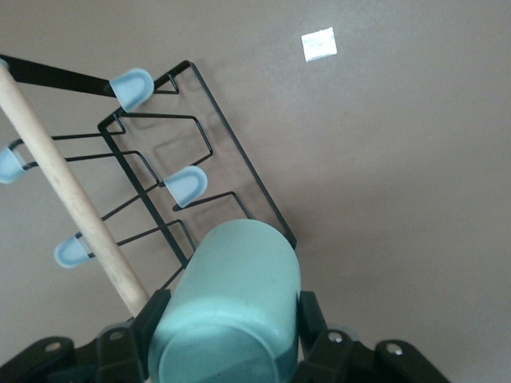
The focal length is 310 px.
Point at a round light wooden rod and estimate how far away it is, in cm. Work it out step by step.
Position in the image: (76, 206)
Edges: (58, 195), (78, 183)
Apparent size = √((78 − 58)² + (195 − 183)²) = 23 px
Physical size ≈ 1.1 cm
Distance = focal length × physical size / apparent size = 310 × 1.1 / 23 = 14.8 cm
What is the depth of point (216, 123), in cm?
32.8
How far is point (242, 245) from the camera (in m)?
0.167
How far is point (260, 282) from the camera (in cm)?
13.7
